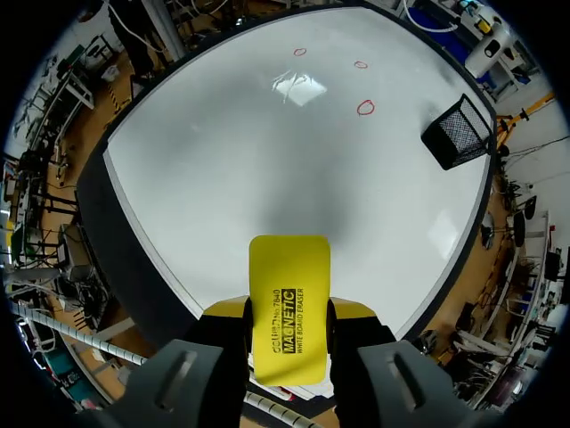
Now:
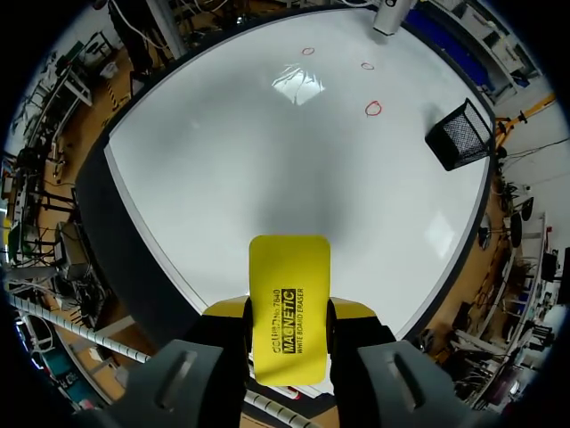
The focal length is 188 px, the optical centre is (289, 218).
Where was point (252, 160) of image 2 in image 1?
[245, 165]
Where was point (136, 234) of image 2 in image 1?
[135, 239]
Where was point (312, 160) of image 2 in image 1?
[304, 163]
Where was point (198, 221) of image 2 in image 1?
[193, 226]
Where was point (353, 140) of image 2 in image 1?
[346, 141]
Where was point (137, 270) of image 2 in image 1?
[136, 274]
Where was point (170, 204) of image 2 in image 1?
[166, 210]
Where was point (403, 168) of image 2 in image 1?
[399, 167]
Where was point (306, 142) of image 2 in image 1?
[299, 144]
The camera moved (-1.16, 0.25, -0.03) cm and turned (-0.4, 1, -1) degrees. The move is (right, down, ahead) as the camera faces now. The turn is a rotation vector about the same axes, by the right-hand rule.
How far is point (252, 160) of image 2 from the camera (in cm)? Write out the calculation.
Same point in image 1: (245, 165)
Lens distortion: small
Without the rotation = (245, 165) rotated by (0.4, -1, 1) degrees = (242, 163)
Parallax in x = 242 - 252 = -10 px
Pixels from centre = 242 - 289 = -47 px
Depth = (focal length × move right - pixels from centre × move ahead) / parallax = (188 × (-1.16) - (-47) × (-0.03)) / (-10) = (-218.08 - 1.41) / (-10) = -219.49 / (-10) = 21.9 cm
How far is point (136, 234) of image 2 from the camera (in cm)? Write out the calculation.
Same point in image 1: (135, 239)
Lens distortion: too large to triangulate
Estimated depth ≈ 19.3 cm
